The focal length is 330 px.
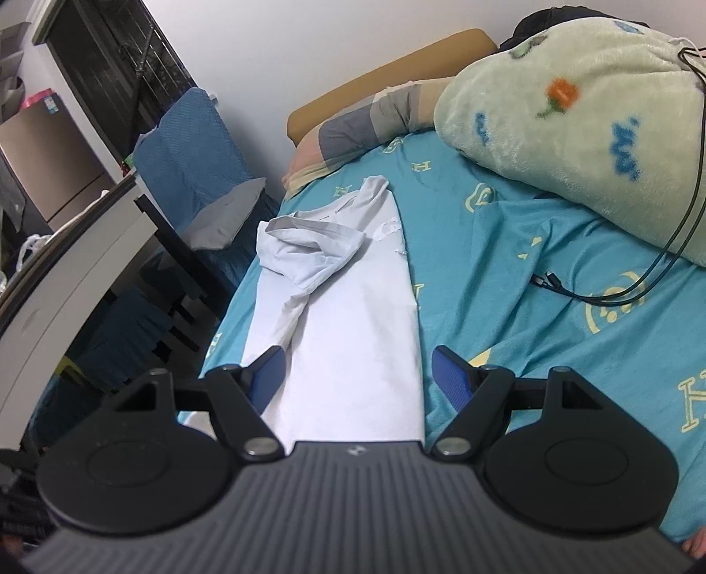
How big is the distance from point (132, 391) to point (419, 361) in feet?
0.99

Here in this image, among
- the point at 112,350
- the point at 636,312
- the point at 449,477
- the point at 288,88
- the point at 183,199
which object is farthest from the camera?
the point at 183,199

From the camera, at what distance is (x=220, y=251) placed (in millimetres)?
1040

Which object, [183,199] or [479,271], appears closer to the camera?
[479,271]

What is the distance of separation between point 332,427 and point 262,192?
3.663 feet

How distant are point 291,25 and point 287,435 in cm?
138.2

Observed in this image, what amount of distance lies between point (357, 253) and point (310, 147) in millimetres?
534

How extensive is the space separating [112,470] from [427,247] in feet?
1.56

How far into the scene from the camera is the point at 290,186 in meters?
0.94

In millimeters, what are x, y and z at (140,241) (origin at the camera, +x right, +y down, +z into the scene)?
(-681, -109, 861)

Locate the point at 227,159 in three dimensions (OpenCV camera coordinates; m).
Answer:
(-0.580, -0.517, 1.307)

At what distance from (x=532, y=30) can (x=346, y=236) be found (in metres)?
0.92

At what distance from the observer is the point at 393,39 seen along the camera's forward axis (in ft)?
3.27

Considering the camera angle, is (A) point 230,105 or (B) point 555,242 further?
(A) point 230,105

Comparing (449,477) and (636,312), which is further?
(636,312)

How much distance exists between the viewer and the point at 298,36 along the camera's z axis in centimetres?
105.1

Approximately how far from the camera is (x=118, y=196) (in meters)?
0.80

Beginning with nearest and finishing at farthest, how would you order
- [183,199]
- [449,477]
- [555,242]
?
[449,477]
[555,242]
[183,199]

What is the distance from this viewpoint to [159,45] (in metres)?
1.17

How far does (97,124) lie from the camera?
154.1 centimetres

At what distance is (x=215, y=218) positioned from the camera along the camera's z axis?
117.9 cm

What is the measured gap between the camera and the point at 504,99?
14.23 inches

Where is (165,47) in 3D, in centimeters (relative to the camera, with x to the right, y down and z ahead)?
(-100.9, -119.0, 117.4)
